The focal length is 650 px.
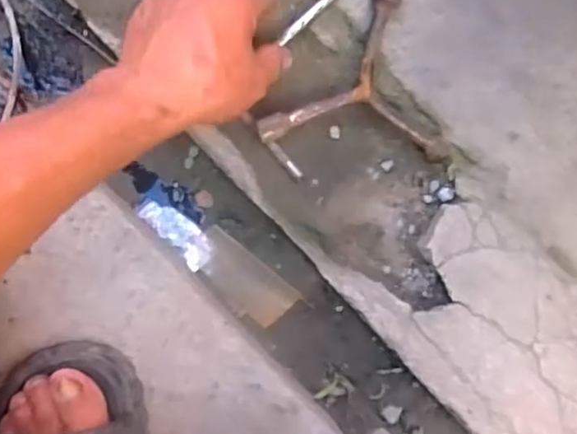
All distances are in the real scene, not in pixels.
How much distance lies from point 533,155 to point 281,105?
211 millimetres

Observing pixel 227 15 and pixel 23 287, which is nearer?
pixel 227 15

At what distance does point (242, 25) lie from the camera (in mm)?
403

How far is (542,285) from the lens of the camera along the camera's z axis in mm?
535

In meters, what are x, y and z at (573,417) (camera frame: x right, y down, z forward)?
(0.246, 0.173, 0.546)

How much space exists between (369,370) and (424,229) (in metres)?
0.135

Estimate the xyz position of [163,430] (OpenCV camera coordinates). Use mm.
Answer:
(-101, 172, 518)

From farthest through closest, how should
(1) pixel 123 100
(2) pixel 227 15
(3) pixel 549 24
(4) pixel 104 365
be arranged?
(3) pixel 549 24
(4) pixel 104 365
(2) pixel 227 15
(1) pixel 123 100

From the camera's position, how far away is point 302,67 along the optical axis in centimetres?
51.7

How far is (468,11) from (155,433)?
41.9 centimetres

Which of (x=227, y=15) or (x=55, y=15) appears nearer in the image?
(x=227, y=15)

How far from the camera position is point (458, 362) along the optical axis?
1.729 ft

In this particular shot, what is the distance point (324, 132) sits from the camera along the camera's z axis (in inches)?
20.51

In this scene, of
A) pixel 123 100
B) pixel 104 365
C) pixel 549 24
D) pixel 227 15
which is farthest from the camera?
pixel 549 24

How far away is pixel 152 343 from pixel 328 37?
0.279 meters

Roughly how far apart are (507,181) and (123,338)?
0.333 meters

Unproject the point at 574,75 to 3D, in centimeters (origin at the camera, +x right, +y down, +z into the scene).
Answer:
(23.7, -11.6, 53.4)

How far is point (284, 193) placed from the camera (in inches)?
20.62

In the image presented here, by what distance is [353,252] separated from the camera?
1.733 ft

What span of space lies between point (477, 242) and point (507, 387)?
0.126m

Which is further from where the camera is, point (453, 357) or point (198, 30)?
point (453, 357)

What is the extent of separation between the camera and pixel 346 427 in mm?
569

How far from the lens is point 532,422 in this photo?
540 millimetres
